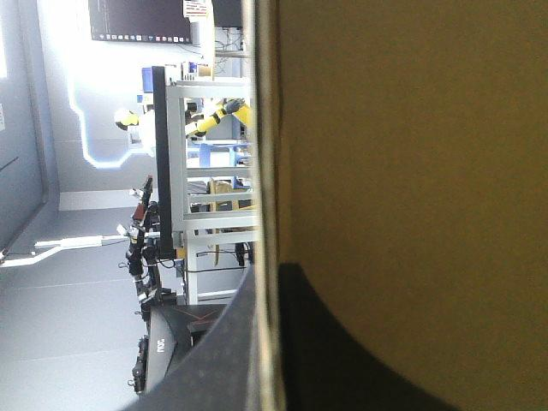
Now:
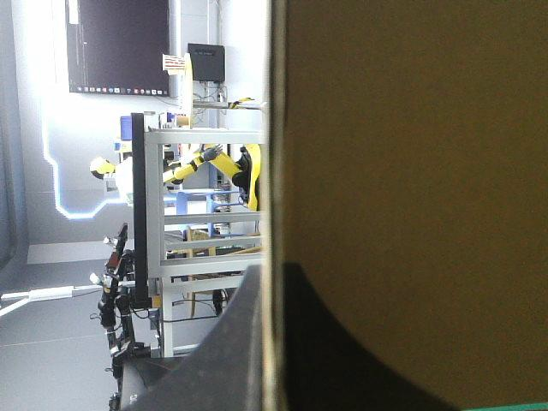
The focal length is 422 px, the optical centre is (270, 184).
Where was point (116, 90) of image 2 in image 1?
[138, 37]
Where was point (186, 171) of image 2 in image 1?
[208, 124]
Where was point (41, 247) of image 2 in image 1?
[71, 195]
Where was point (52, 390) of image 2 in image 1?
[87, 328]
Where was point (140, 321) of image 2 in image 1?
[166, 270]
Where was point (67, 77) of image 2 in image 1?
[88, 24]
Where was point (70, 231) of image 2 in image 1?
[98, 180]
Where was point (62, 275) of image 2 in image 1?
[92, 222]
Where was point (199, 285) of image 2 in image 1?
[222, 238]
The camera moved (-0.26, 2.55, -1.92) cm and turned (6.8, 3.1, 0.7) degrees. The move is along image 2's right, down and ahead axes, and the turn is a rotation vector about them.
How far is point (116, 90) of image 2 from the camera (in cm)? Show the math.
Match in image 1: (138, 37)
Lens distortion: small
Corrected for the turn = (138, 37) rotated by (-6.8, -3.1, -0.7) degrees = (116, 91)
Shift in y = 91 - 90 = 1 px, too small to triangulate
Depth by eye ≈ 532.5 cm
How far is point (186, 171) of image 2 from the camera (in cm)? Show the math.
Match in image 1: (208, 124)
Lens distortion: small
Corrected for the turn = (208, 124) rotated by (-6.8, -3.1, -0.7) degrees = (185, 175)
Shift in y = 175 - 171 = 4 px, too small to triangulate
Depth by eye ≈ 350.1 cm
